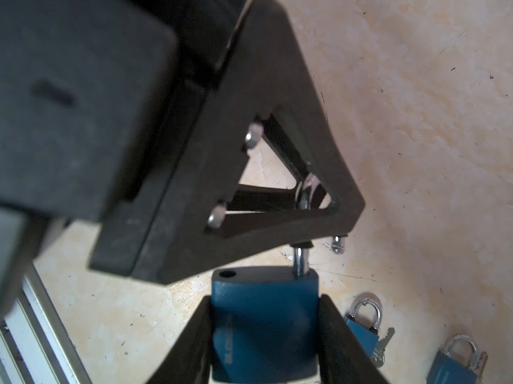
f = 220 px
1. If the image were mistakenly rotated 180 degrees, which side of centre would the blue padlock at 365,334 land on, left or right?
left
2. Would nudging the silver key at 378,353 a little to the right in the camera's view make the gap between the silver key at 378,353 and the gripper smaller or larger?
larger
